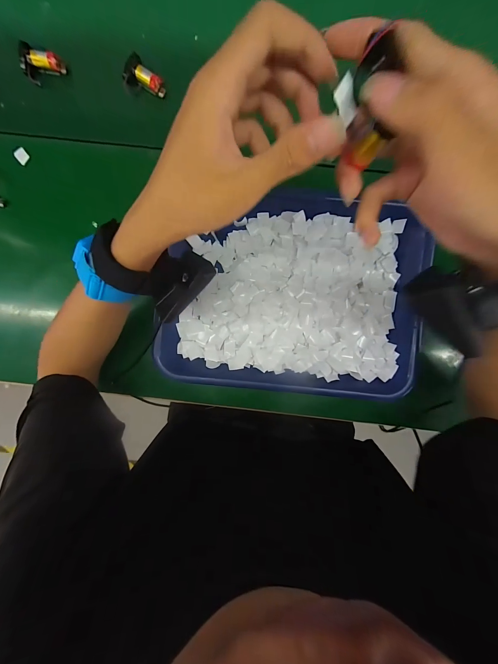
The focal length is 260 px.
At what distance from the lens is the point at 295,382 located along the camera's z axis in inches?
13.72

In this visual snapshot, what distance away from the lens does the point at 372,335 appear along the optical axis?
35.6cm

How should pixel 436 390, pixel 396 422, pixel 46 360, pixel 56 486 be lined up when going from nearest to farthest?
pixel 56 486
pixel 46 360
pixel 436 390
pixel 396 422

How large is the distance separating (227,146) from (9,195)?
394 millimetres

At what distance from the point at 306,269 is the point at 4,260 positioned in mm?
429

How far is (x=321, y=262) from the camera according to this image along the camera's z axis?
1.127 feet

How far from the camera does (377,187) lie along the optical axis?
0.183 meters

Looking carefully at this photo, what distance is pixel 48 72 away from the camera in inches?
13.76

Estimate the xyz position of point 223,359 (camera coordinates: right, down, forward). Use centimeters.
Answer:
(-3.4, 3.7, 35.1)

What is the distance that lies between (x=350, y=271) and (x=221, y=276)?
170mm

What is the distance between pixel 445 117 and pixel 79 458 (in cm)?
35.9

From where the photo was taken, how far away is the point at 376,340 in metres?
0.357

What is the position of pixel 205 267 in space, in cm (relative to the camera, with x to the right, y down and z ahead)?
(-4.0, -5.8, 23.9)

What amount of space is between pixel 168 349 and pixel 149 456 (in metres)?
0.133

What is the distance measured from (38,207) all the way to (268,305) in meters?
0.361

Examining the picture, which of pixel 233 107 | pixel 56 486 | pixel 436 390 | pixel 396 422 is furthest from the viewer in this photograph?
pixel 396 422

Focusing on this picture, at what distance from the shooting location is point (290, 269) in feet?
1.143

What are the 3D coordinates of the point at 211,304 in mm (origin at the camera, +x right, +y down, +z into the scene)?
(-50, -38, 355)

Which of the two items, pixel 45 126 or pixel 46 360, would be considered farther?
pixel 45 126

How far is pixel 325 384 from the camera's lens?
344 mm

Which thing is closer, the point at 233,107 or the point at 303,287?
the point at 233,107

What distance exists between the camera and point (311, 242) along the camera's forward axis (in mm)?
346

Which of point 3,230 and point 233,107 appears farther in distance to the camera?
point 3,230
